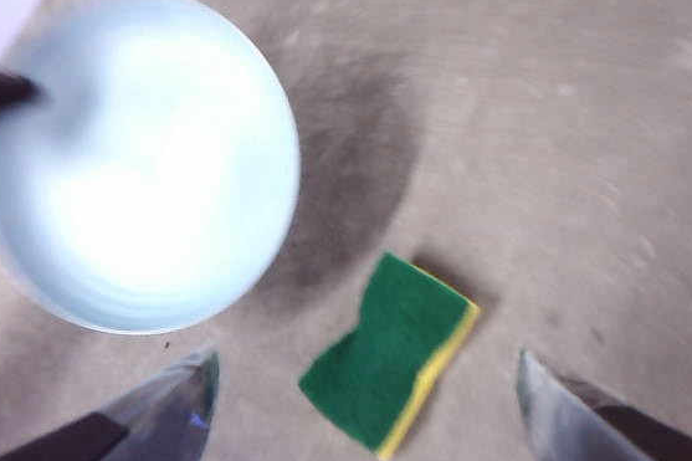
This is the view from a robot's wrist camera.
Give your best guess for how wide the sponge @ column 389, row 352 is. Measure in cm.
about 5.6 centimeters
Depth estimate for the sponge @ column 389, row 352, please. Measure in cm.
about 31.3 centimeters
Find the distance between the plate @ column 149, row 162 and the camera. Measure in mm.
about 318 millimeters
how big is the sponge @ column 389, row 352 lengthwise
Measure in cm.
about 10.0 centimeters
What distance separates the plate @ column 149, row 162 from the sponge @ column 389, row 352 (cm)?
about 17.3 centimeters
